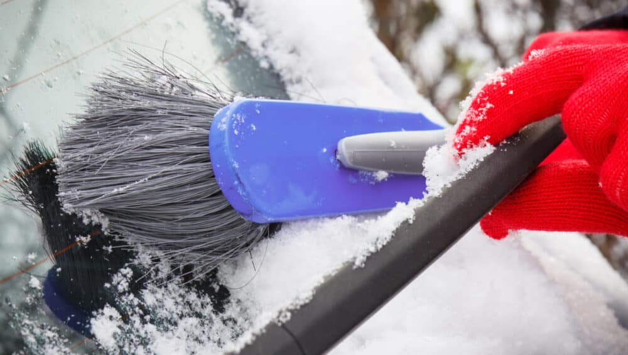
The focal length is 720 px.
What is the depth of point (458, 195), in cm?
28.5
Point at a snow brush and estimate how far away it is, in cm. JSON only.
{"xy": [225, 164], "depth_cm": 31.0}
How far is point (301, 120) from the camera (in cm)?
33.5
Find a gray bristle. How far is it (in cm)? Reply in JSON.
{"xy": [154, 166], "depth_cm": 32.3}
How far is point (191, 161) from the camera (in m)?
0.325
